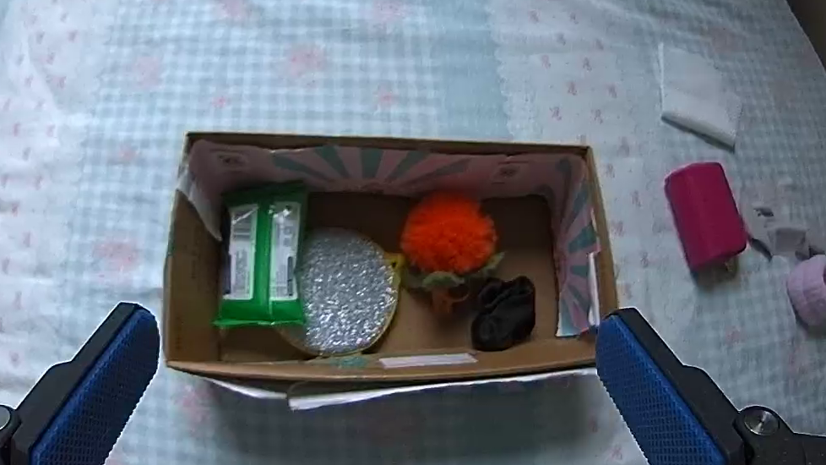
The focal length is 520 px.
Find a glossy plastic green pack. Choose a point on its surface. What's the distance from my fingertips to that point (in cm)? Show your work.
Where the fingertips would meet: pixel (379, 298), depth ≈ 13.1 cm
Glossy plastic green pack: pixel (262, 258), depth ≈ 39.6 cm
Forward = object depth − fingertip depth = 39.6 − 13.1 = 26.5 cm
Right of the fingertips ≈ -9.2 cm
Down from the fingertips ≈ 4.0 cm
Straight-line distance = √(forward² + right² + down²) = √(26.5² + (-9.2)² + 4.0²) = 28.3 cm
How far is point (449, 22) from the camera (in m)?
0.55
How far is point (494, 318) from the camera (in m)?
0.38
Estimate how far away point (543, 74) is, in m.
0.53
